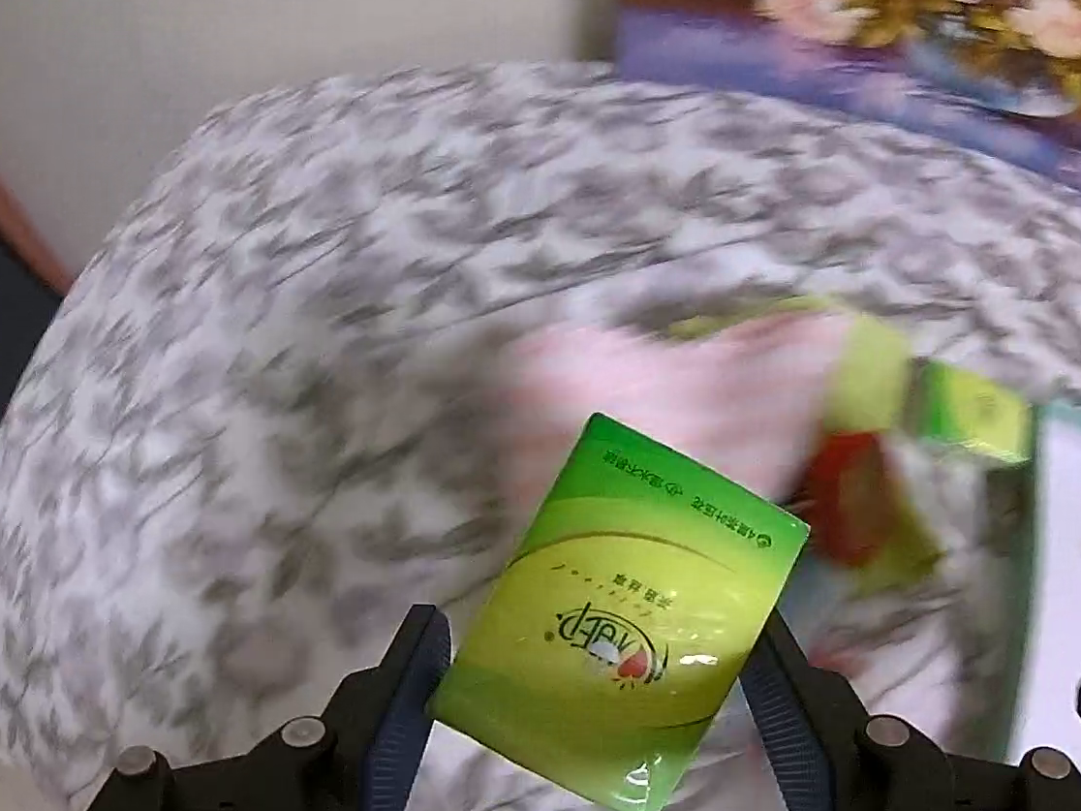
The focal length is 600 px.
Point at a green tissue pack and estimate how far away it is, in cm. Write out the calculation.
Location: (620, 622)
Endpoints: (511, 560), (733, 682)
Size in the image = sqrt((733 - 511)**2 + (682 - 560)**2) = 253 px
Physical size ~ 4.3 cm
Depth = focal length * physical size / size in the image = 600 * 4.3 / 253 = 10.2 cm
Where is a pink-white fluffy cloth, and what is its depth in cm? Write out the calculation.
Location: (738, 399)
Endpoints: (501, 426), (823, 407)
Size in the image = sqrt((823 - 501)**2 + (426 - 407)**2) = 323 px
Physical size ~ 11.9 cm
Depth = focal length * physical size / size in the image = 600 * 11.9 / 323 = 22.1 cm
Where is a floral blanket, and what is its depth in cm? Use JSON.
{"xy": [243, 452], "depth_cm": 31.1}
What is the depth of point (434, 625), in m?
0.107
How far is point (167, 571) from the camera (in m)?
0.284
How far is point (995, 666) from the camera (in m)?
0.230
